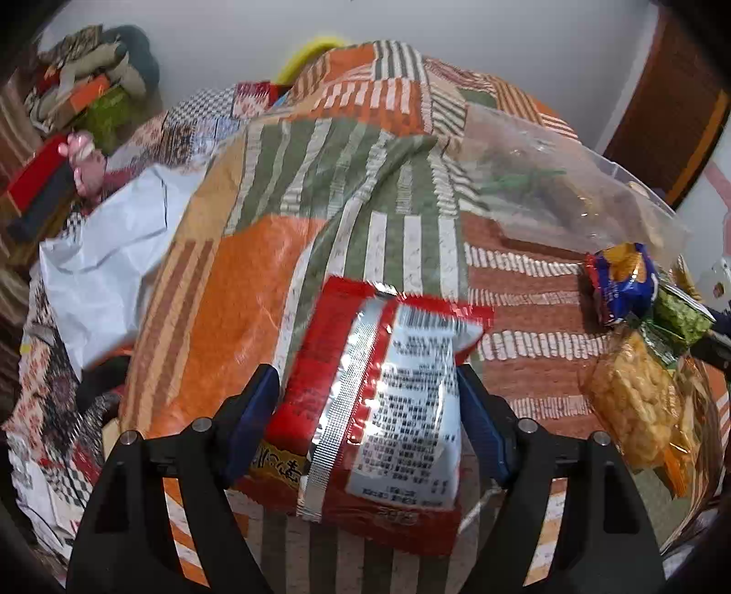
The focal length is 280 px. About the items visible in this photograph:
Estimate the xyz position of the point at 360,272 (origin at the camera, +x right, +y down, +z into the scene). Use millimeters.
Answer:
(-3, -14, 169)

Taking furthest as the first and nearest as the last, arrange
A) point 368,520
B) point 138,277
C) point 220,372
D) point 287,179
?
1. point 138,277
2. point 287,179
3. point 220,372
4. point 368,520

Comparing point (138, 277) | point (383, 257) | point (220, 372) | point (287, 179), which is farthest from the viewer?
point (138, 277)

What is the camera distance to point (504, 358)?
135 mm

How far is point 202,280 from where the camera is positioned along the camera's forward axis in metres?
0.204

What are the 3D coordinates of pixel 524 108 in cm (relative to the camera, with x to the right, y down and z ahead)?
(38.0, -44.6, 48.3)

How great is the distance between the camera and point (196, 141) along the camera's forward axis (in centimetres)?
58.4

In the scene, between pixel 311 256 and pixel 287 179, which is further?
pixel 287 179

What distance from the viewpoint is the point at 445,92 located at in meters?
0.408

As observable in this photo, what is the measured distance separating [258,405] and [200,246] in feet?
0.638

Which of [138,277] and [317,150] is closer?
[317,150]

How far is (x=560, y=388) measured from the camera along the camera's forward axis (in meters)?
0.122

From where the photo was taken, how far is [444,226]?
0.189 m

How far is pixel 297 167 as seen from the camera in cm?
21.0

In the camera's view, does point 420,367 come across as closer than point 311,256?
Yes

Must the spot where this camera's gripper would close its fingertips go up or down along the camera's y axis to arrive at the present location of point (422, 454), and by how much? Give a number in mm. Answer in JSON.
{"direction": "down", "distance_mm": 19}

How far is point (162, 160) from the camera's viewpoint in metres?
0.560

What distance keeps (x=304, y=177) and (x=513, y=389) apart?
0.196m

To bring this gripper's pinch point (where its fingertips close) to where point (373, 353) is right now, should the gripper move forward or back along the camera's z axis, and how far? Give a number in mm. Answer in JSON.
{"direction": "back", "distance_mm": 24}

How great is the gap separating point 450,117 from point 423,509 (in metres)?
0.515

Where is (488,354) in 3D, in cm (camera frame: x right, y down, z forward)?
(6.5, 3.1, 13.8)

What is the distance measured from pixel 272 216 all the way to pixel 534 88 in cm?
191.7

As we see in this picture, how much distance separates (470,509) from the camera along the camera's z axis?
0.086 metres

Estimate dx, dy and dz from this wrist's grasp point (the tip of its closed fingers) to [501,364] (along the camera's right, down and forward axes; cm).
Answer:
(7.2, 0.2, 0.3)

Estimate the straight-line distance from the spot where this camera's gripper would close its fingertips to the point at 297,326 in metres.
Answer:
0.045

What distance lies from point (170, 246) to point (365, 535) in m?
0.282

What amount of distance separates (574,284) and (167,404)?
31.2 centimetres
